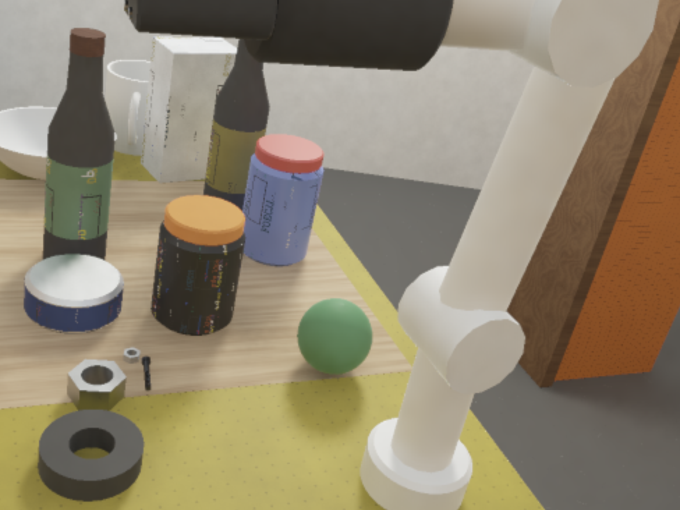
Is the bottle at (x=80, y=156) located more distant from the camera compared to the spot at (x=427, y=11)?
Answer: yes
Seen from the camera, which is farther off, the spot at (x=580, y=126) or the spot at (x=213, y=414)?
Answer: the spot at (x=213, y=414)
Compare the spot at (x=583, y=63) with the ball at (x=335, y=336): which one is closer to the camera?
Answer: the spot at (x=583, y=63)
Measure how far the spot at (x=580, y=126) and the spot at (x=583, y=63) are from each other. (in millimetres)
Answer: 115 mm
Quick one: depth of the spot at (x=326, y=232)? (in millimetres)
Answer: 986 mm
